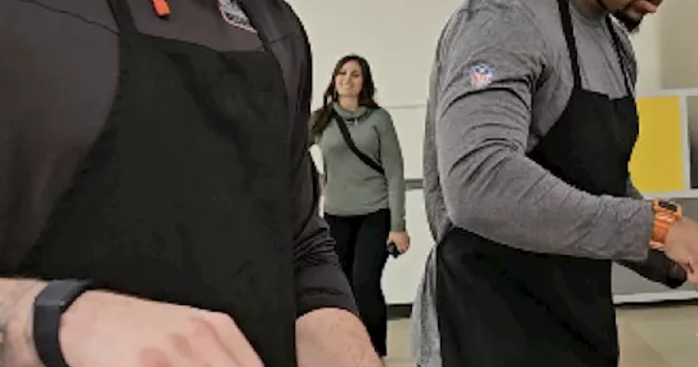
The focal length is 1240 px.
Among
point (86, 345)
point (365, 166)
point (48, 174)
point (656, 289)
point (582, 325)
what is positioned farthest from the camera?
point (656, 289)

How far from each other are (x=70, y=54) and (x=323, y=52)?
660 centimetres

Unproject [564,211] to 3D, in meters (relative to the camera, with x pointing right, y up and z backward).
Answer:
(0.36, -0.05, -2.06)

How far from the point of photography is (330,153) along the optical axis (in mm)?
6161

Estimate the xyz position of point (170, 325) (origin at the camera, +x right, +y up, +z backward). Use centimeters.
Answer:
(-12, -10, -86)

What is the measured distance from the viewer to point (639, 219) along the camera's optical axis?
2054mm

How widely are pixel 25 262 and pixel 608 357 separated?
1456mm

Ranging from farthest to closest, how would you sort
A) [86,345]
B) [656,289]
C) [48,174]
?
[656,289] → [48,174] → [86,345]

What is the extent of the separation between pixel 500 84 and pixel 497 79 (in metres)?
0.01

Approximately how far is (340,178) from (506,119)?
4.02m

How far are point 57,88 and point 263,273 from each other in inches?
11.0

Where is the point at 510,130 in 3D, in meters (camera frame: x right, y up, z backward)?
(0.28, 0.09, -2.12)

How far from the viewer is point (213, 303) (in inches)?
46.1

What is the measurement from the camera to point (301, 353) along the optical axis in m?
1.37

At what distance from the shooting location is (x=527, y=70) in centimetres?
219

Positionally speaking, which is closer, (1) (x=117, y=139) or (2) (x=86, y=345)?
(2) (x=86, y=345)

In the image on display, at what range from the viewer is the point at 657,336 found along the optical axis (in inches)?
259

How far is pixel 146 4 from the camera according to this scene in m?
1.19

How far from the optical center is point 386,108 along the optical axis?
25.0 ft

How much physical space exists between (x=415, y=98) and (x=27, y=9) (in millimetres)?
6586

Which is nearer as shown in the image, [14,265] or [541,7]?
[14,265]

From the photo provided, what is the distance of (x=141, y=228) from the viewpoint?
1.11 m

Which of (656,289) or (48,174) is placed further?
(656,289)
